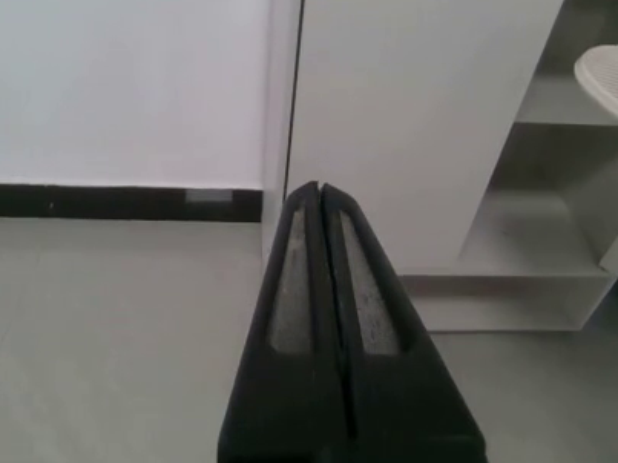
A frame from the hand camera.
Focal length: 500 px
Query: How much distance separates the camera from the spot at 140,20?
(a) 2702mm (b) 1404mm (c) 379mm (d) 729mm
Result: (d)
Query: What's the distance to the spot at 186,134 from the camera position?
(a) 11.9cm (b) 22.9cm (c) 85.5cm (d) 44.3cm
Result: (c)
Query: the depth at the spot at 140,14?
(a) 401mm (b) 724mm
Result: (b)
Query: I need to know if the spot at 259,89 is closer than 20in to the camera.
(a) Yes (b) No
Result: (b)
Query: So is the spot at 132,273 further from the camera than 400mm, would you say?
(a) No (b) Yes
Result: (b)
